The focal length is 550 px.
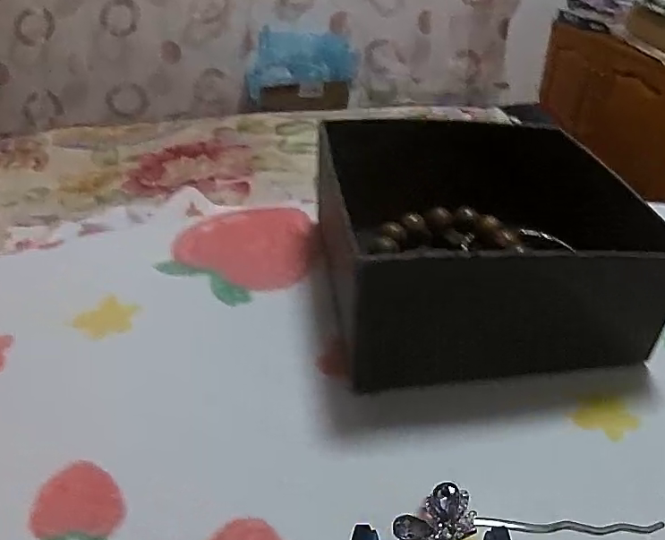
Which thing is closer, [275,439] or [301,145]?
[275,439]

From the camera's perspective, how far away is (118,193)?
3.323ft

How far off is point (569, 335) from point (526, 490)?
0.06 metres

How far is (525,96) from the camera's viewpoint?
2163 mm

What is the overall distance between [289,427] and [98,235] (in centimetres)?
18.1

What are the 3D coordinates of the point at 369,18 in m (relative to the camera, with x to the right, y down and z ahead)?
(0.095, -0.947, 1.907)

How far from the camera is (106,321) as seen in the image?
0.756ft

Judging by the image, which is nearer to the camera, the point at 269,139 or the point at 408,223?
the point at 408,223

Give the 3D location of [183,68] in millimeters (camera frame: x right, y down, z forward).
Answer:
(-557, -751, 1877)

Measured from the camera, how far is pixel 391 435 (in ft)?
0.58

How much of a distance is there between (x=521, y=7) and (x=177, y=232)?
213.2 cm

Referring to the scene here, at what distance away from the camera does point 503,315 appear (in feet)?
0.58

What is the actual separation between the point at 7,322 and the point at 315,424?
0.542ft

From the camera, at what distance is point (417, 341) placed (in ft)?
0.59

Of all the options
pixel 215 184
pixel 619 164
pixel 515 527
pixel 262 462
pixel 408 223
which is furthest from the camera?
pixel 619 164

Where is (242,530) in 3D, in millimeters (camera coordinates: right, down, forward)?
(-29, 74, 147)

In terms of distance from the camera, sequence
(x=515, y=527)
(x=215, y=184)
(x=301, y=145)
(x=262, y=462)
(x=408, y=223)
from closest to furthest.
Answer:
(x=515, y=527)
(x=262, y=462)
(x=408, y=223)
(x=215, y=184)
(x=301, y=145)

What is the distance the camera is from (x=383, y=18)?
1.91m

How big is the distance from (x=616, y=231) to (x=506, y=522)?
0.14 meters

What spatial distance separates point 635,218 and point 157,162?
1.06m

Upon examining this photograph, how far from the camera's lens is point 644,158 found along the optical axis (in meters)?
1.57

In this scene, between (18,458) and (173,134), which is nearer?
(18,458)

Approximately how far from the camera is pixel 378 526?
0.15 m
